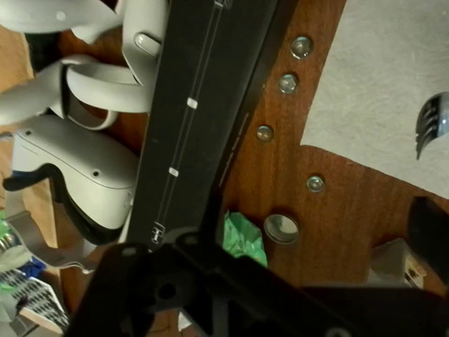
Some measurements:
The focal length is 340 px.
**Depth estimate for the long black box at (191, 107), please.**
12.1in

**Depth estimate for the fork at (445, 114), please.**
7.1in

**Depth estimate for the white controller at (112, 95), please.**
12.6in

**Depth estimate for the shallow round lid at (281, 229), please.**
16.3in

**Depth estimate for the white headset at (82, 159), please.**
15.5in

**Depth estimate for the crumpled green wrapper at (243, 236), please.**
16.4in

